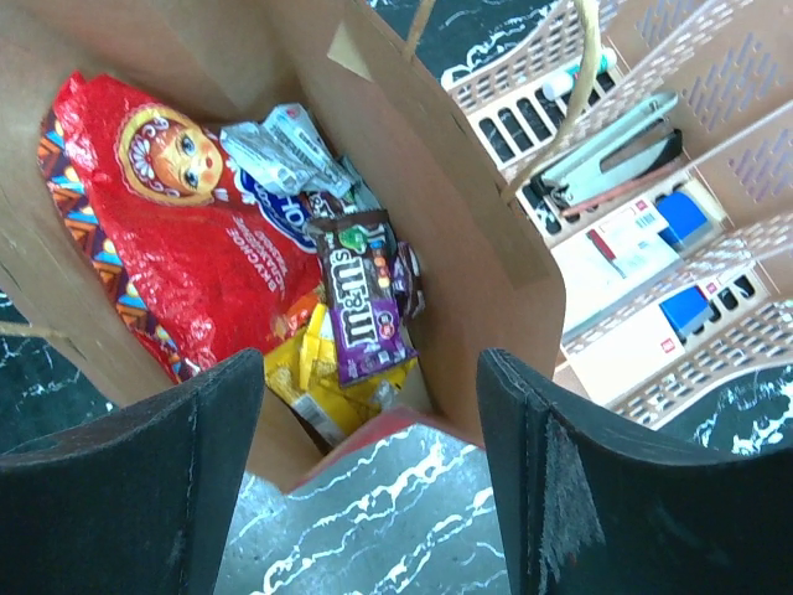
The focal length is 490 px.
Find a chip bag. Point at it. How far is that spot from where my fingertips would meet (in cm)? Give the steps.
Where the fingertips would meet: at (370, 357), depth ~ 14.9 cm
Chip bag: at (216, 251), depth ~ 29.4 cm
Forward = object depth - fingertip depth = 29.4 - 14.9 = 14.5 cm
Right of the fingertips ~ -10.2 cm
Down from the fingertips ~ -4.8 cm
Total distance = sqrt(forward**2 + right**2 + down**2) = sqrt(14.5**2 + (-10.2)**2 + (-4.8)**2) = 18.4 cm
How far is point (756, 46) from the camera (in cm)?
37.5
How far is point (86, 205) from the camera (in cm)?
27.3
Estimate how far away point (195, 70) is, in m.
0.32
